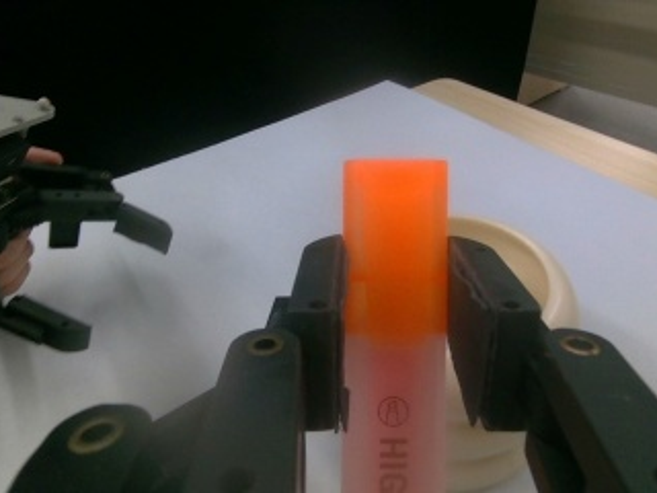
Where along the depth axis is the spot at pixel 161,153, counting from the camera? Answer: 83.3 centimetres
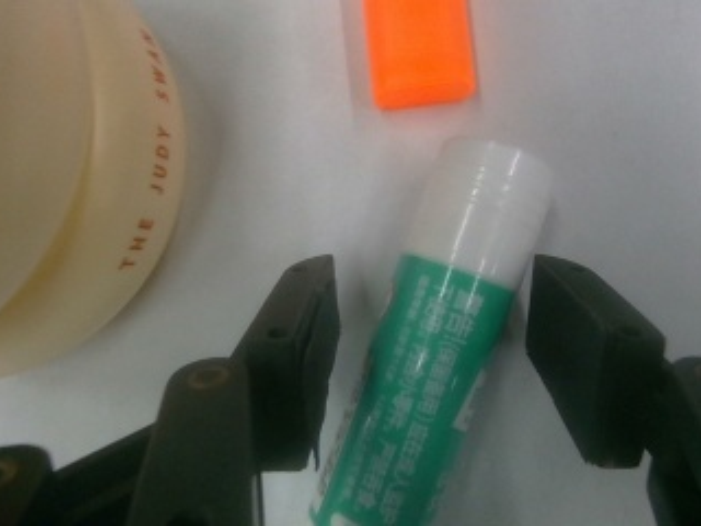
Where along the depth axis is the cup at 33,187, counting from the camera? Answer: 7.6 centimetres
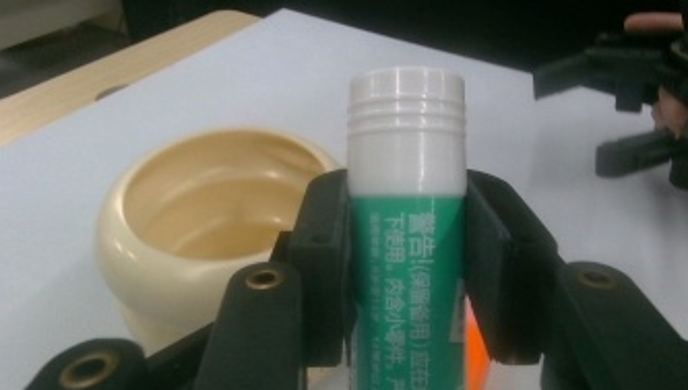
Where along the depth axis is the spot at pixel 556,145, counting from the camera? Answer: 38.5 centimetres
